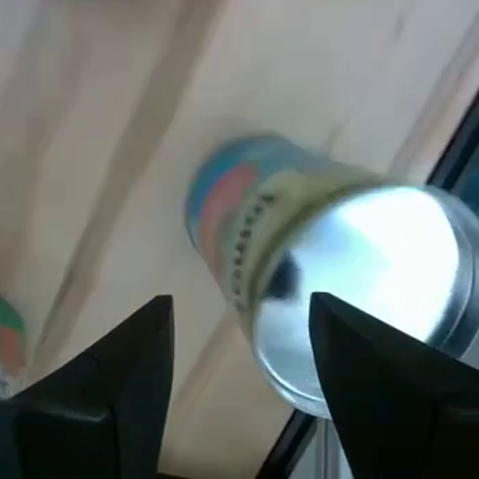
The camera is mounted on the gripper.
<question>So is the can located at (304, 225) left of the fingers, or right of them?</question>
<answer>right</answer>
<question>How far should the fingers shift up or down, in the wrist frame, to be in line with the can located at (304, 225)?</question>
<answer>up 20 millimetres</answer>
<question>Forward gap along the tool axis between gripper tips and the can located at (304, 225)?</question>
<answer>9 millimetres</answer>
